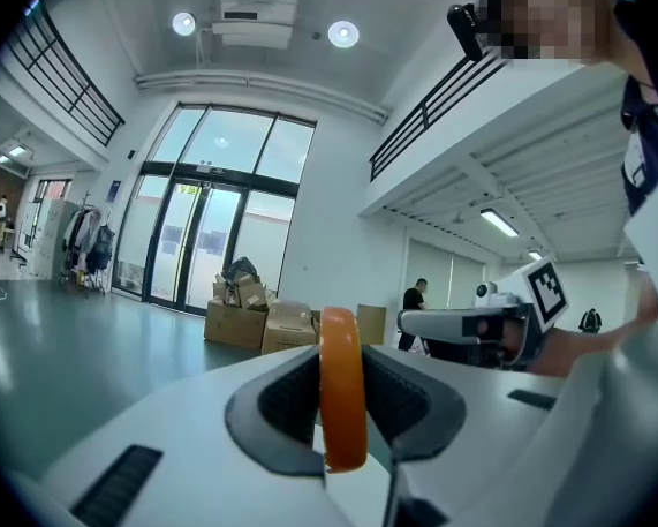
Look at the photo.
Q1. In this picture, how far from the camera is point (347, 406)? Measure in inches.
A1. 3.4 inches, roughly.

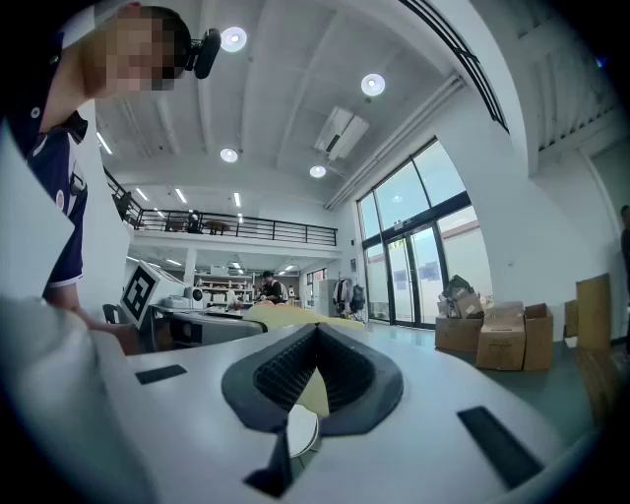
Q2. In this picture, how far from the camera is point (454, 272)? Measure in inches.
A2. 95.0 inches, roughly.

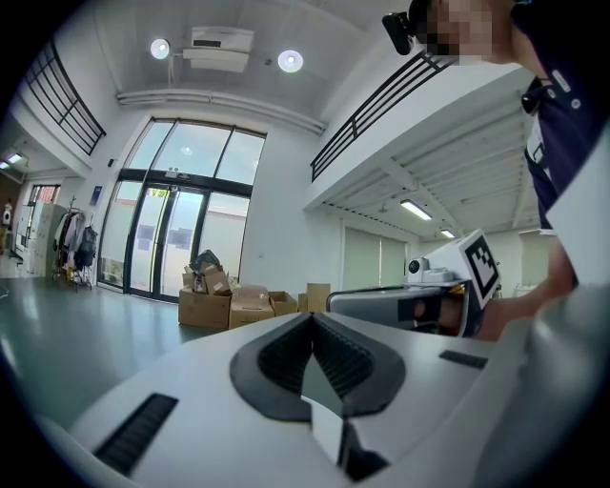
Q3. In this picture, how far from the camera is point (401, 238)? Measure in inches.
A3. 192.2 inches, roughly.

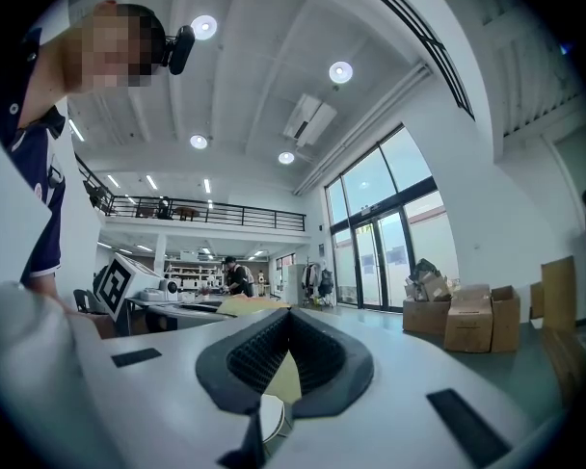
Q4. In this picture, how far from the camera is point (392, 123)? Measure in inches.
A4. 112.3 inches, roughly.

